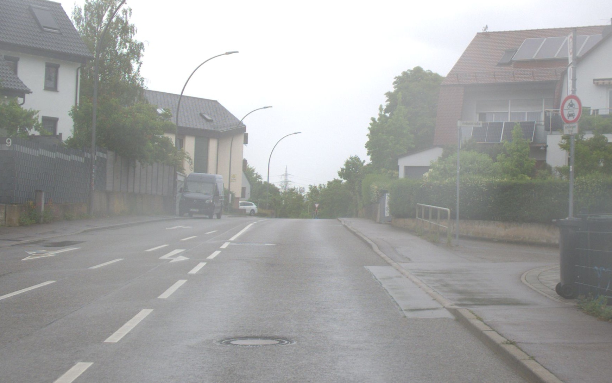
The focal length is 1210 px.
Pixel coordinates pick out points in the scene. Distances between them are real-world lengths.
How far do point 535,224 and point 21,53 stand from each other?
30.3 m

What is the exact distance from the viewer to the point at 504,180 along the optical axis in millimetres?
39273

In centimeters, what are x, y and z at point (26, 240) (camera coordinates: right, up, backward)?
(-693, -120, -2989)

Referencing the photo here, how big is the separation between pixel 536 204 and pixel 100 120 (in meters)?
23.0

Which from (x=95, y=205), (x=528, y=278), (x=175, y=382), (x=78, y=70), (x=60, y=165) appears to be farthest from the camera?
(x=78, y=70)

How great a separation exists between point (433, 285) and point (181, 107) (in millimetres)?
52107

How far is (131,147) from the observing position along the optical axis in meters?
55.8

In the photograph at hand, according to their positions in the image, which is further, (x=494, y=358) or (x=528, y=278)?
(x=528, y=278)

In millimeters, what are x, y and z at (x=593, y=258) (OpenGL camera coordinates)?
(3365, -774, -14110)

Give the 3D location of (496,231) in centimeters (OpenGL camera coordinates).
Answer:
(625, -131, -3953)

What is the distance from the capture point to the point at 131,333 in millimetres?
12073

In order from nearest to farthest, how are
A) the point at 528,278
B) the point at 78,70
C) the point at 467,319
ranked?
the point at 467,319 → the point at 528,278 → the point at 78,70

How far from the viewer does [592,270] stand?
46.6ft

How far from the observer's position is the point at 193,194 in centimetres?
6947

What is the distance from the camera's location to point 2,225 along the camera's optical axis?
35.8 m

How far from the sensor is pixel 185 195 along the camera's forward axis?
2860 inches

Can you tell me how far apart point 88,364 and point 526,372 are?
11.8 ft

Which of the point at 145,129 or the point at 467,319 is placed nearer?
the point at 467,319

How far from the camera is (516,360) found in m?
10.3

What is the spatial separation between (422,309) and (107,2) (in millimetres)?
65362

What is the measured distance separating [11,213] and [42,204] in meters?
1.49

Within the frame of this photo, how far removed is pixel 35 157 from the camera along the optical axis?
38.3 meters

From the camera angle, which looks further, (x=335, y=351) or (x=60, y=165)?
(x=60, y=165)
